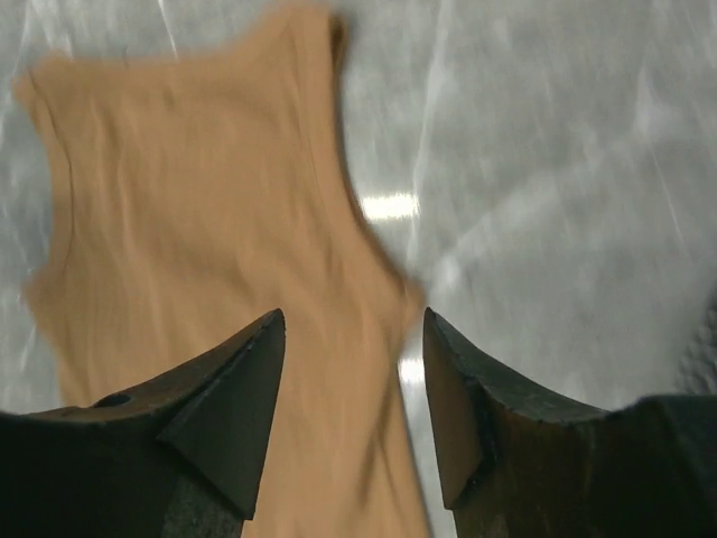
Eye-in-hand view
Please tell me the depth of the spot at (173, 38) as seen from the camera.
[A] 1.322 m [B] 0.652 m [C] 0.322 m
[C]
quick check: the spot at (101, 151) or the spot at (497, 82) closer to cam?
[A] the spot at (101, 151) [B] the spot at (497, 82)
[B]
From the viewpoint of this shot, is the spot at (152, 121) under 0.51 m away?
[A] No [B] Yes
[B]
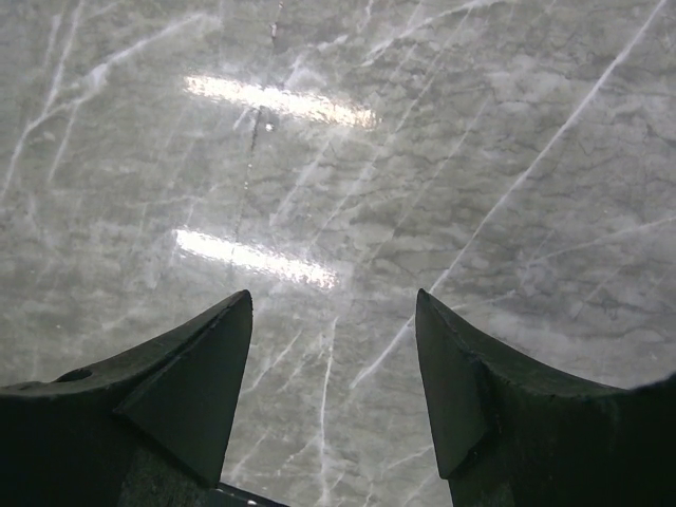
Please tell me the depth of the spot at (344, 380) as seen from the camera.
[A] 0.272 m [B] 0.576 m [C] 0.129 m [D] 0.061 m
[A]
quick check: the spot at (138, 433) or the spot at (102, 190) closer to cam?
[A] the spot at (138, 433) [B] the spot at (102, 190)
[A]
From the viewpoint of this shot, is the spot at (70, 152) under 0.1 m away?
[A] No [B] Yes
[A]
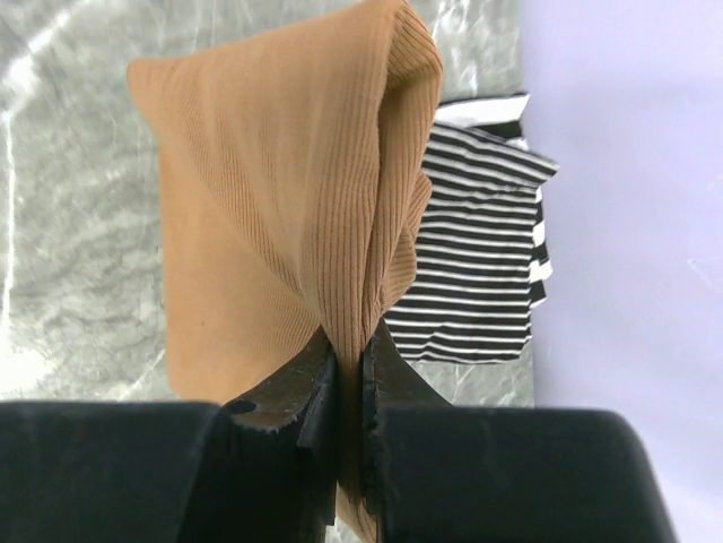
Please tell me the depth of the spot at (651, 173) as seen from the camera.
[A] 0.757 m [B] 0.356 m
[B]
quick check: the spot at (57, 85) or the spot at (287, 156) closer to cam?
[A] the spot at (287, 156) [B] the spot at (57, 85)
[A]
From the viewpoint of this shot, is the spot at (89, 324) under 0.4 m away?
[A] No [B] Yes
[B]
